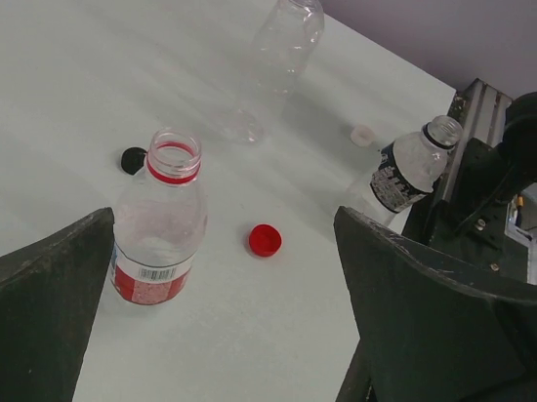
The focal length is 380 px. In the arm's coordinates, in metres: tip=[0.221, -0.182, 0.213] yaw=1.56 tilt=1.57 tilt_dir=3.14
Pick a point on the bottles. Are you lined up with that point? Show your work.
Bottles: pixel (284, 41)
Where the gripper would land if it went straight down: (167, 353)
Offset right in the image ≈ 0.072 m
Offset up in the image ≈ 0.248 m
Image right, in the arm's axes = (cos(yaw), sin(yaw)) = (cos(1.56), sin(1.56)) = (0.011, 1.000)
Image up, in the arm's axes = (-sin(yaw), cos(yaw)) = (-1.000, 0.011)
Move = offset right × image right + offset up × image up = 0.072 × (0.011, 1.000) + 0.248 × (-1.000, 0.011) = (-0.247, 0.075) m
Goal = tip + move = (0.221, -0.182) + (-0.247, 0.075) = (-0.026, -0.107) m
Distance to move = √((-0.247)² + 0.075²) = 0.258 m
Lined up (within 0.02 m)? 0.258 ≥ 0.02, so no
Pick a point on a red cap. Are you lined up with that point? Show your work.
Red cap: pixel (266, 241)
Where the gripper would land if it went straight down: (167, 353)
Offset right in the image ≈ 0.089 m
Offset up in the image ≈ 0.111 m
Image right, in the arm's axes = (cos(yaw), sin(yaw)) = (cos(1.56), sin(1.56)) = (0.011, 1.000)
Image up, in the arm's axes = (-sin(yaw), cos(yaw)) = (-1.000, 0.011)
Move = offset right × image right + offset up × image up = 0.089 × (0.011, 1.000) + 0.111 × (-1.000, 0.011) = (-0.110, 0.090) m
Goal = tip + move = (0.221, -0.182) + (-0.110, 0.090) = (0.111, -0.092) m
Distance to move = √((-0.110)² + 0.090²) = 0.142 m
Lined up (within 0.02 m)? 0.142 ≥ 0.02, so no
